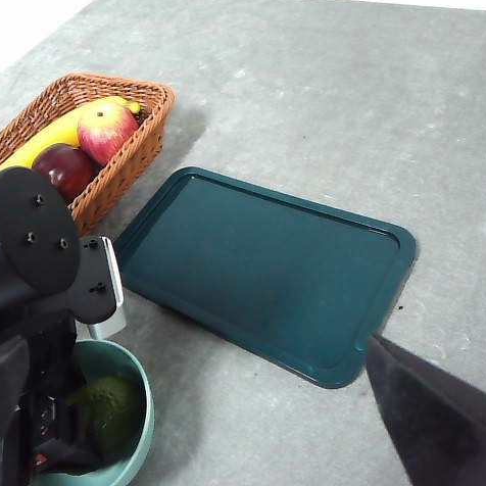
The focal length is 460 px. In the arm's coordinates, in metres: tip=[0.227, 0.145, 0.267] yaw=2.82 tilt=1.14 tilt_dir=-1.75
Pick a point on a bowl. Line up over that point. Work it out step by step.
Bowl: pixel (135, 389)
Spot straight below the gripper: below the picture
Error right in the picture ≈ -0.104 m
Error up in the picture ≈ 0.088 m
Picture right, in the arm's axes = (cos(yaw), sin(yaw)) = (cos(2.82), sin(2.82)) = (-0.949, 0.316)
Picture up, in the arm's axes = (-sin(yaw), cos(yaw)) = (-0.316, -0.949)
Move = error right × picture right + error up × picture up = -0.104 × (-0.949, 0.316) + 0.088 × (-0.316, -0.949) = (0.071, -0.116) m
Goal = tip + move = (0.227, 0.145) + (0.071, -0.116) = (0.298, 0.029) m
Length of the move = √(0.071² + (-0.116)²) = 0.136 m
Lined up already (within 0.02 m)? 0.136 ≥ 0.02, so no
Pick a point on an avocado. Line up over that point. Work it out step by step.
Avocado: pixel (109, 409)
Spot straight below the gripper: below the picture
Error right in the picture ≈ -0.115 m
Error up in the picture ≈ 0.068 m
Picture right, in the arm's axes = (cos(yaw), sin(yaw)) = (cos(2.82), sin(2.82)) = (-0.949, 0.316)
Picture up, in the arm's axes = (-sin(yaw), cos(yaw)) = (-0.316, -0.949)
Move = error right × picture right + error up × picture up = -0.115 × (-0.949, 0.316) + 0.068 × (-0.316, -0.949) = (0.088, -0.101) m
Goal = tip + move = (0.227, 0.145) + (0.088, -0.101) = (0.315, 0.044) m
Length of the move = √(0.088² + (-0.101)²) = 0.134 m
Lined up already (within 0.02 m)? 0.134 ≥ 0.02, so no
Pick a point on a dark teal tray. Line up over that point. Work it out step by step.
Dark teal tray: pixel (270, 266)
Spot straight below the gripper: below the picture
Error right in the picture ≈ 0.003 m
Error up in the picture ≈ 0.206 m
Picture right, in the arm's axes = (cos(yaw), sin(yaw)) = (cos(2.82), sin(2.82)) = (-0.949, 0.316)
Picture up, in the arm's axes = (-sin(yaw), cos(yaw)) = (-0.316, -0.949)
Move = error right × picture right + error up × picture up = 0.003 × (-0.949, 0.316) + 0.206 × (-0.316, -0.949) = (-0.068, -0.195) m
Goal = tip + move = (0.227, 0.145) + (-0.068, -0.195) = (0.159, -0.050) m
Length of the move = √((-0.068)² + (-0.195)²) = 0.207 m
Lined up already (within 0.02 m)? 0.207 ≥ 0.02, so no
